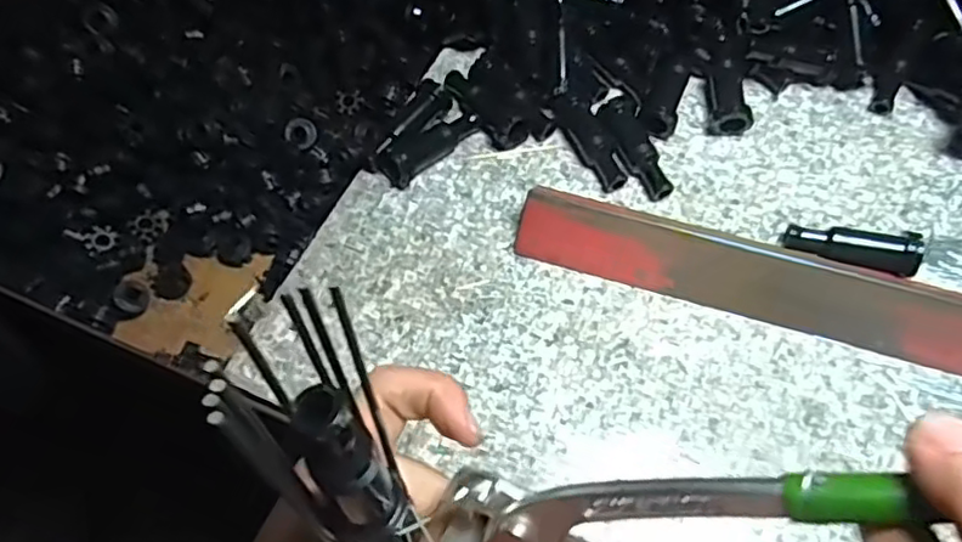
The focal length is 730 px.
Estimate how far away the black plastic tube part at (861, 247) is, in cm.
39.1
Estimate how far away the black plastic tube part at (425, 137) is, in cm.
43.7
